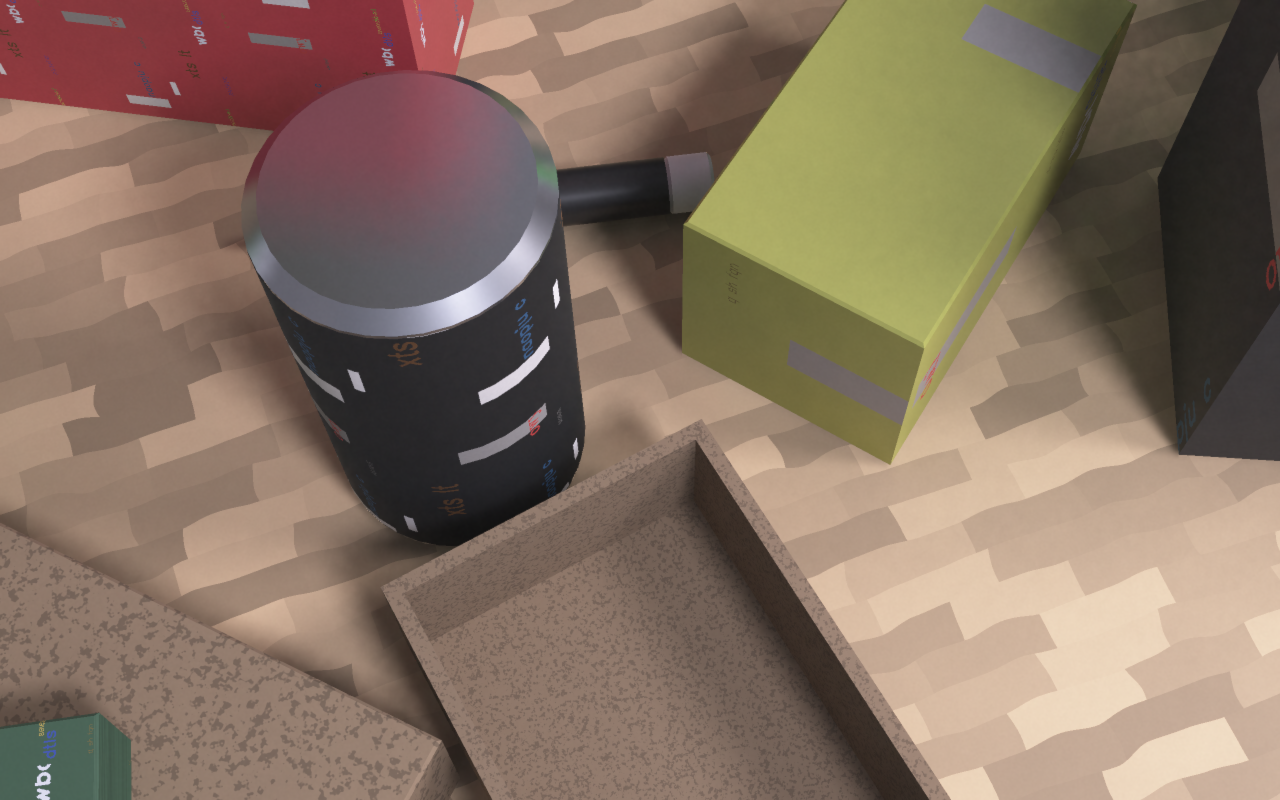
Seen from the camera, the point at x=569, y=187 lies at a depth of 18.1 inches.
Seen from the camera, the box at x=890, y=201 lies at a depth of 15.5 inches.
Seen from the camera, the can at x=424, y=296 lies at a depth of 12.6 inches.
